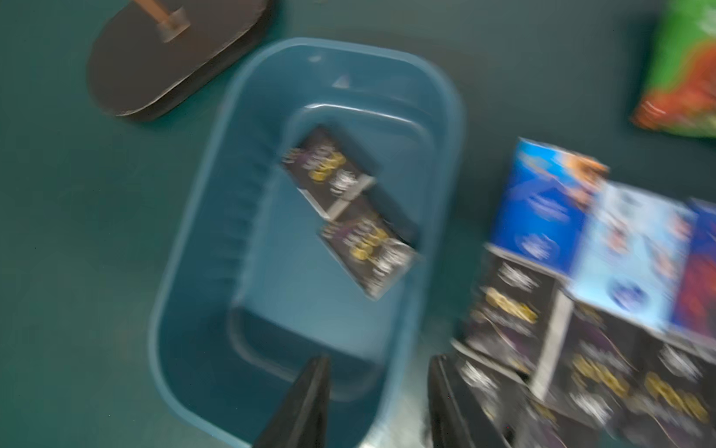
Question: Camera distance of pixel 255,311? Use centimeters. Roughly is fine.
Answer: 26

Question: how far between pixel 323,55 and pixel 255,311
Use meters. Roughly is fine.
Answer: 0.21

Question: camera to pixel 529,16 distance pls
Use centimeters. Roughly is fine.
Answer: 24

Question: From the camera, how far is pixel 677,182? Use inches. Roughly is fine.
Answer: 8

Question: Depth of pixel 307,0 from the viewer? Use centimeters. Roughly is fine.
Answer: 29

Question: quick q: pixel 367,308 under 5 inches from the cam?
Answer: no

